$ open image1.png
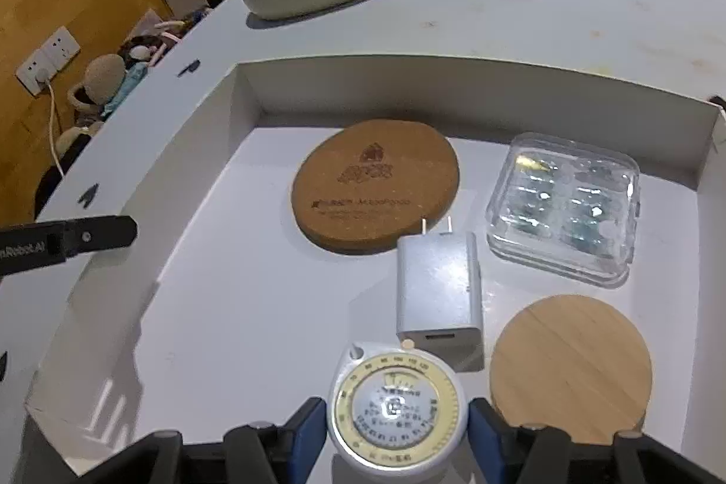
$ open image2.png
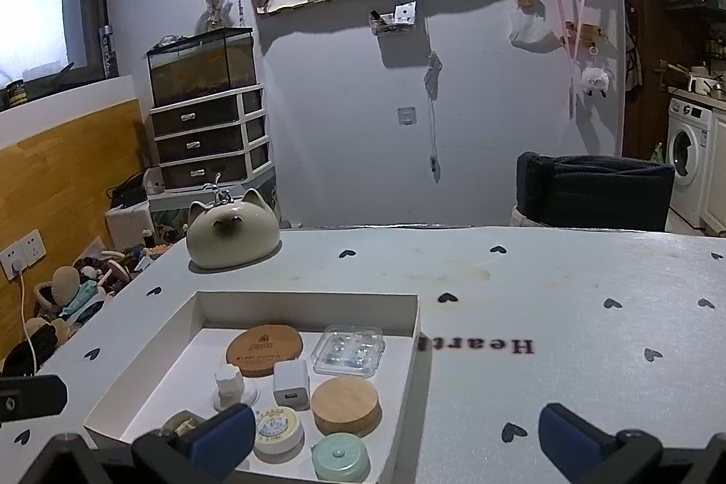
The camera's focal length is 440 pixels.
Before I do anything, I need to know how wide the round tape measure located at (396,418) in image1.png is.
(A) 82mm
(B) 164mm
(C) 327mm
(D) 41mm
D

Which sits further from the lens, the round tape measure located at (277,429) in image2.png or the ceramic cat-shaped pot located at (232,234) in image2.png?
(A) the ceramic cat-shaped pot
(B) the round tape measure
A

